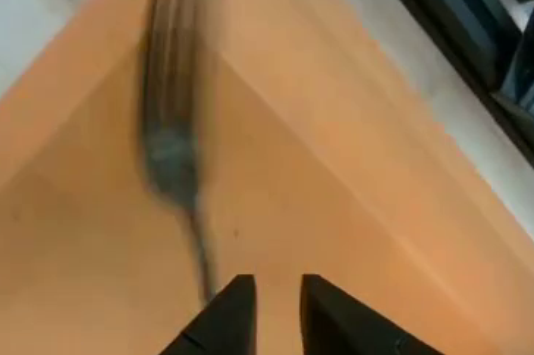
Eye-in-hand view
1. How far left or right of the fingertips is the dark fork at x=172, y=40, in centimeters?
3.5 cm to the left
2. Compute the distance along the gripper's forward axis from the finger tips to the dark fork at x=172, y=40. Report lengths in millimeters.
78 mm
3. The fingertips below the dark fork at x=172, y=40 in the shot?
yes
